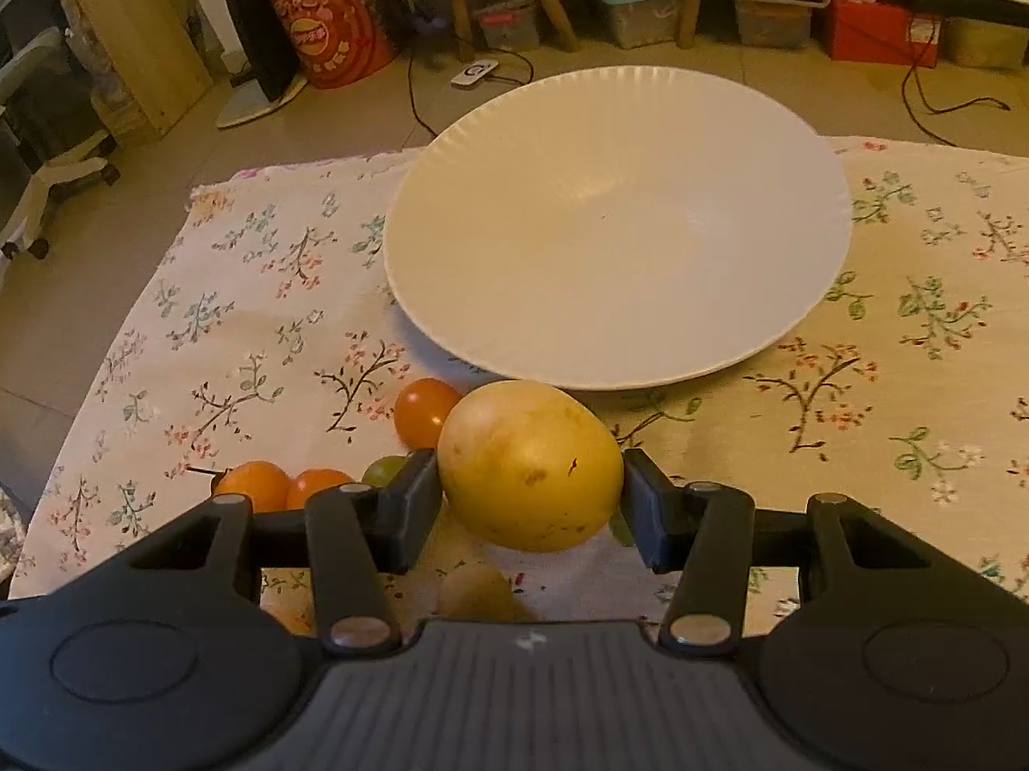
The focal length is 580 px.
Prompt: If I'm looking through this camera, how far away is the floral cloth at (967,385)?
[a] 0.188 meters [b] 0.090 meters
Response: a

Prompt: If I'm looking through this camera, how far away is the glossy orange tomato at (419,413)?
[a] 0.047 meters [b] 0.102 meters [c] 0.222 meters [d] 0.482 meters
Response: c

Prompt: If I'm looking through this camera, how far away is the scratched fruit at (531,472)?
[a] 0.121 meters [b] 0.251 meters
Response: a

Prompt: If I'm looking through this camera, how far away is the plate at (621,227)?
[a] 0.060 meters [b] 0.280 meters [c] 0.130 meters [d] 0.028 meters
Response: b

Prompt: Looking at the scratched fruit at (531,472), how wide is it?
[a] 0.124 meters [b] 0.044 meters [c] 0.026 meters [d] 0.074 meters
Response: b

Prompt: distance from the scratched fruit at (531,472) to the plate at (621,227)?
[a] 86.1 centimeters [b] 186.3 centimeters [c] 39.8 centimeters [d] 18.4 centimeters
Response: d

